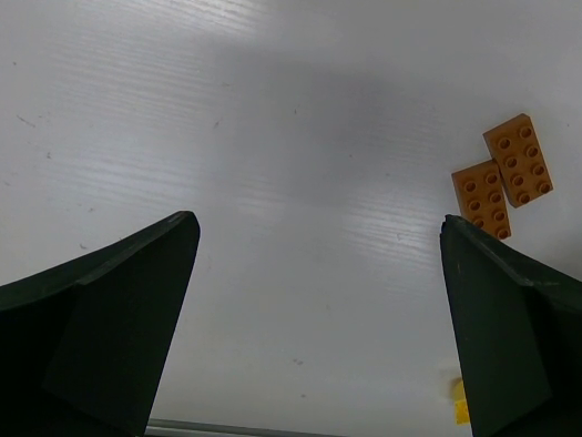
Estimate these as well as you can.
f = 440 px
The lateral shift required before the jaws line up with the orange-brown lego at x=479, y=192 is 0.11 m right.
